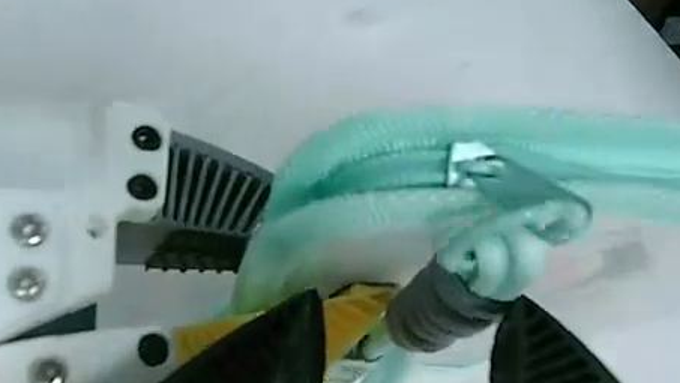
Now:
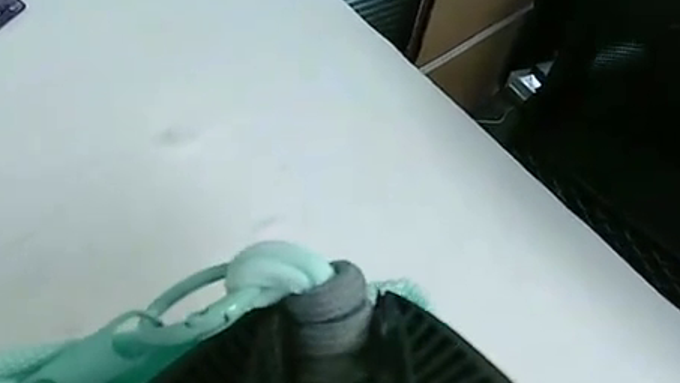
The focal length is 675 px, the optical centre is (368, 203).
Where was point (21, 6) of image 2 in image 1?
out of view
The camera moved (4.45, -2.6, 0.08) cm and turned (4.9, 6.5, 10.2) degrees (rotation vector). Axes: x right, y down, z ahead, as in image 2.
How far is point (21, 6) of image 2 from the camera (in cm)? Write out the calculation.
Match in image 1: out of view, so can't triangulate
Depth: about 42.2 cm
